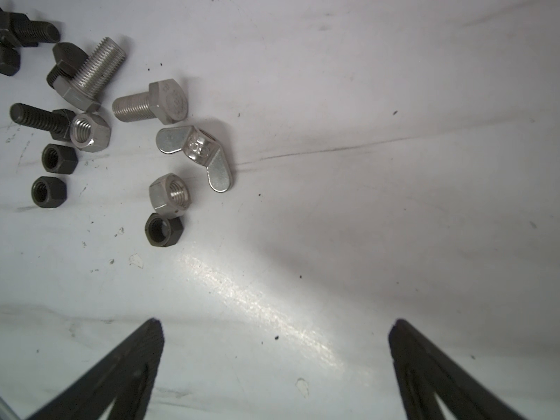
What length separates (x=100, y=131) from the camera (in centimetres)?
16.6

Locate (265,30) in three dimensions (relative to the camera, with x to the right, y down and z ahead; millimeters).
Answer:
(-9, -104, 142)

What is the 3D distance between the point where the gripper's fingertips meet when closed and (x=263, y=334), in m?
0.062

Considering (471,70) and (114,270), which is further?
(114,270)

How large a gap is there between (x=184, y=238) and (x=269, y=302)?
0.230 feet

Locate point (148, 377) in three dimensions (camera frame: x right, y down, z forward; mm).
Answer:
(-47, 57, 86)

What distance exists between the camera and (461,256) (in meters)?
0.124

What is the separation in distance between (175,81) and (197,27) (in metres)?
0.041

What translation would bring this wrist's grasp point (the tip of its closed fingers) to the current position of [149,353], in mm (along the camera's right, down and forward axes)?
(-44, 2, -10)

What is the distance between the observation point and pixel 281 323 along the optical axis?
5.83 inches

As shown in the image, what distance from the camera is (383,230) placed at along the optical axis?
5.20 inches

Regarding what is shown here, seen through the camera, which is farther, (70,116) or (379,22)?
(70,116)

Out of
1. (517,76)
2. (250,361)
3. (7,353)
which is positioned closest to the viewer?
(517,76)

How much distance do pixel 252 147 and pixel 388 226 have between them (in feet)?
0.298

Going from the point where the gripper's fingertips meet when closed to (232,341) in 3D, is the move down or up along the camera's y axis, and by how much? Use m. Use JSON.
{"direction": "down", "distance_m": 0.034}

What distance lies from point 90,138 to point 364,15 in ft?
0.634

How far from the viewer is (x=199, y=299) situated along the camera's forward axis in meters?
0.161

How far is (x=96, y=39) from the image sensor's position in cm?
17.3

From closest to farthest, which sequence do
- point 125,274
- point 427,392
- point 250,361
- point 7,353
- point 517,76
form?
point 427,392
point 517,76
point 250,361
point 125,274
point 7,353

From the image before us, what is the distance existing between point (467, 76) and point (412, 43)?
32 mm

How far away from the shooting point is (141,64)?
0.538ft

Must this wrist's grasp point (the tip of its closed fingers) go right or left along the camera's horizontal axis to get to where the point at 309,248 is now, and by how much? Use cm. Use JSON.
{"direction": "right", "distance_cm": 2.1}

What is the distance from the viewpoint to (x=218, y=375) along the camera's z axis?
0.160 metres

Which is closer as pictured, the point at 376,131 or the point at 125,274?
the point at 376,131

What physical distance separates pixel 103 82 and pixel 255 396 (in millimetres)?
229

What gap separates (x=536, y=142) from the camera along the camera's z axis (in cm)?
11.5

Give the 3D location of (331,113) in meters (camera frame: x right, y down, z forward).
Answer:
(0.030, -0.053, 0.135)
